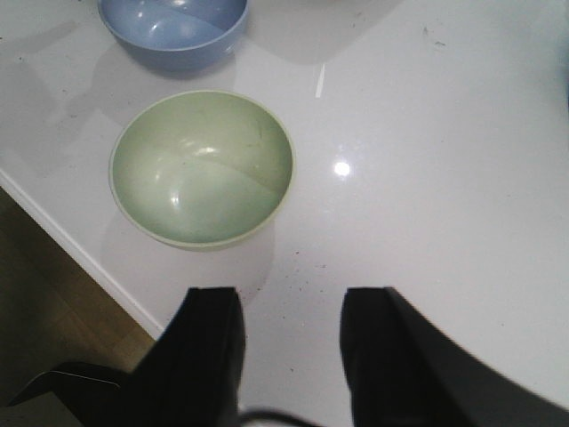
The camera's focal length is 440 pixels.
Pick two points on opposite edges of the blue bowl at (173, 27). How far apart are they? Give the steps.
Actual size ≈ 10.8 cm
Edges: (114, 36), (238, 36)
Size in the image = 238 - 114 = 124 px
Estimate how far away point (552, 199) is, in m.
0.39
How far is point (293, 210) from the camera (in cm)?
37.3
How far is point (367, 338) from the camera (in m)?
0.09
